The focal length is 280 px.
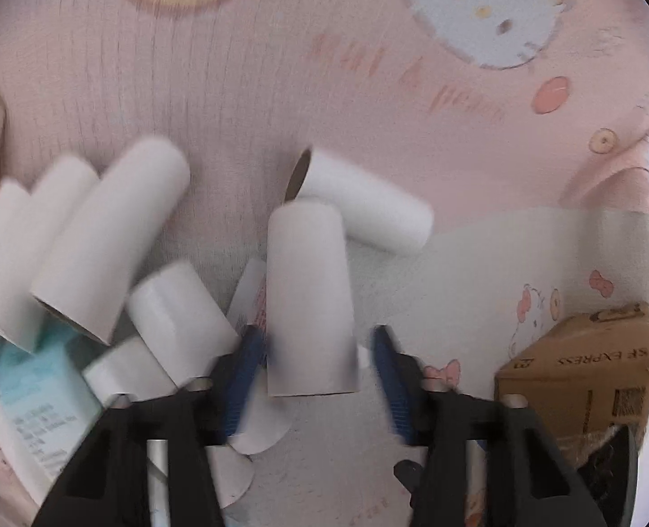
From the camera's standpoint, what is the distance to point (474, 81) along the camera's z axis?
171 mm

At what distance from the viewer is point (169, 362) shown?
4.25 inches

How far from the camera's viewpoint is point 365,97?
0.161 meters

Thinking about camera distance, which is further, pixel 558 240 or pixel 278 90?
pixel 558 240

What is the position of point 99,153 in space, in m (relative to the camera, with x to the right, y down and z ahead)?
(-0.131, -0.064, 0.111)

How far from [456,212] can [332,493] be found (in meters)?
0.285

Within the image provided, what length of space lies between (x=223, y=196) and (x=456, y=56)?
20.2 centimetres

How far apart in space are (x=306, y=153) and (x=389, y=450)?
23.3 centimetres

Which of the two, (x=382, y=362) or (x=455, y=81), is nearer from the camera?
(x=382, y=362)

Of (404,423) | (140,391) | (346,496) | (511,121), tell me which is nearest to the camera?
(404,423)

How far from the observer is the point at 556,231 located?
14.45 inches

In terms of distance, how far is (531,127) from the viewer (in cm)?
22.8

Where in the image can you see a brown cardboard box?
(583, 376)

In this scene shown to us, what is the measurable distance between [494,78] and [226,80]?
221mm

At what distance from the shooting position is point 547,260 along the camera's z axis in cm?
34.8

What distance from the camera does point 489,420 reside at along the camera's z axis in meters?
0.062

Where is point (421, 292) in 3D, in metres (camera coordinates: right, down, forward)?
(0.082, 0.024, 0.223)

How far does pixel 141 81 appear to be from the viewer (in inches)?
3.64
